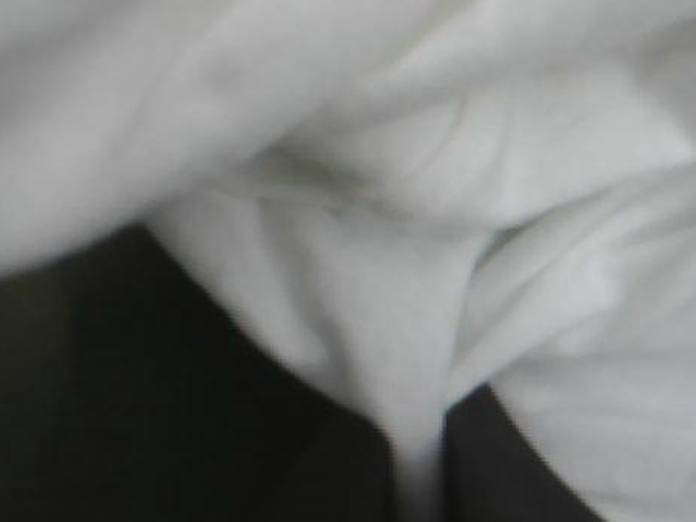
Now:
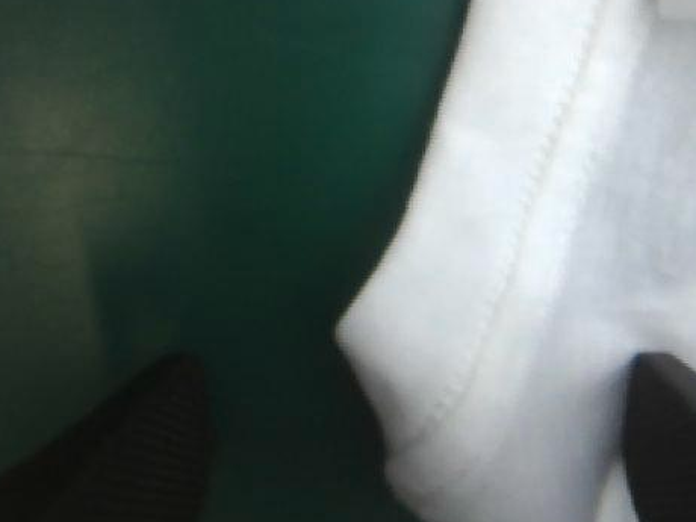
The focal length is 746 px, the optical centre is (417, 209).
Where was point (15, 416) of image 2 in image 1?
out of view
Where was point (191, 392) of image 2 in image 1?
on the gripper
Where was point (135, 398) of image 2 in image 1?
on the gripper
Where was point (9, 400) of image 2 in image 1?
out of view
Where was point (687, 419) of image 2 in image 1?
on the gripper
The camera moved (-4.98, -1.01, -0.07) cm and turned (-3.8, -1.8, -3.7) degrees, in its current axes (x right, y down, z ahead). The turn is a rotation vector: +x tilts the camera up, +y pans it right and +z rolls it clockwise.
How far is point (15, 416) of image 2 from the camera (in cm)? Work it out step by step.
In image 1: out of view, so can't triangulate
Estimated depth ≈ 12.0 cm
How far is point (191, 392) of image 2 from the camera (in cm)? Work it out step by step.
In image 1: it moves with the camera, so can't triangulate
Estimated depth ≈ 10.9 cm
